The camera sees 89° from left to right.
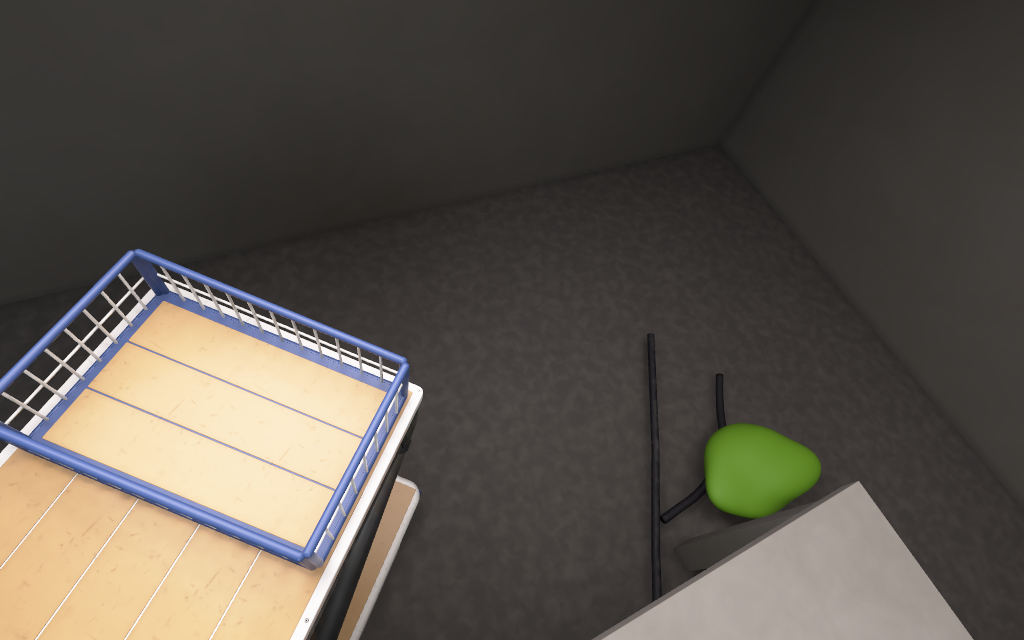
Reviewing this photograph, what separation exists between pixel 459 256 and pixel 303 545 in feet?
5.251

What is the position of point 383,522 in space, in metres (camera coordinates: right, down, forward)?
(-0.368, 0.579, 1.500)

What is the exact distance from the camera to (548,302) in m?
2.159

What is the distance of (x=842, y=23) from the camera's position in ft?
7.116

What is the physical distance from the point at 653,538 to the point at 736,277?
51.04 inches

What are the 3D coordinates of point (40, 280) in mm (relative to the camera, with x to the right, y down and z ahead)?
(-1554, -130, 1727)

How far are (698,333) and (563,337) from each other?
23.70 inches

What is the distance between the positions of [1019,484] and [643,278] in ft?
5.500

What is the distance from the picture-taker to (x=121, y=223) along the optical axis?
1679 mm

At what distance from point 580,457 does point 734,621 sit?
2.970 feet

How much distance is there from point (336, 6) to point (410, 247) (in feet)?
3.067

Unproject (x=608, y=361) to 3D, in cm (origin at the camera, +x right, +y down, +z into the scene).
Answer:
(38.1, 16.4, 207.2)

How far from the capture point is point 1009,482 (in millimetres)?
2111

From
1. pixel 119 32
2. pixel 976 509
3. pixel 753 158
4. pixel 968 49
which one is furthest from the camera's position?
pixel 753 158

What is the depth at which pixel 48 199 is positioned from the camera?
150.8 centimetres

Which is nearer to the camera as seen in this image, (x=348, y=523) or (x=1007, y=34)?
(x=348, y=523)

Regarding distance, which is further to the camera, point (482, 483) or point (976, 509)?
point (976, 509)

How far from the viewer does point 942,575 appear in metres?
1.890

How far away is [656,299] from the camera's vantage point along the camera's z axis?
2273 millimetres

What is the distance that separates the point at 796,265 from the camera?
8.335 ft

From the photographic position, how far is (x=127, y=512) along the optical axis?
26.96 inches

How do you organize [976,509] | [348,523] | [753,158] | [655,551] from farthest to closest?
[753,158]
[976,509]
[655,551]
[348,523]
